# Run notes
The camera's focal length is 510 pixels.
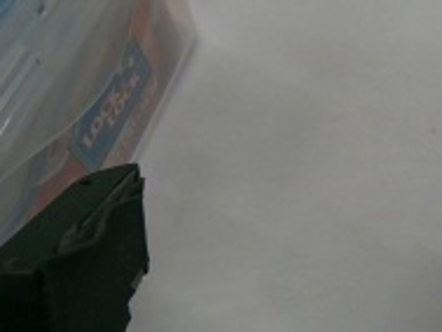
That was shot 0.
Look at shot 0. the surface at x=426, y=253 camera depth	13.0 cm
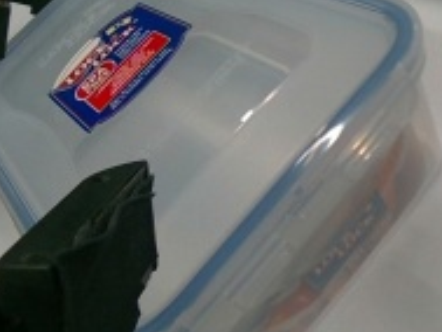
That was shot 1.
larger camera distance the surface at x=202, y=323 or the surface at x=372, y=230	The surface at x=372, y=230
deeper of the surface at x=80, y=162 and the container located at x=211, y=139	The surface at x=80, y=162
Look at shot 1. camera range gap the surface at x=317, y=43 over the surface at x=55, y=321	7.9 cm
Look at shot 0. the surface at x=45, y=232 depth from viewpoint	7.4 cm
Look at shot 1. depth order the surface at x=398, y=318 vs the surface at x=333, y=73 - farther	The surface at x=398, y=318
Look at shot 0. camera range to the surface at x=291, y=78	16.8 cm
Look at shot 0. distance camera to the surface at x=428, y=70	15.7 cm
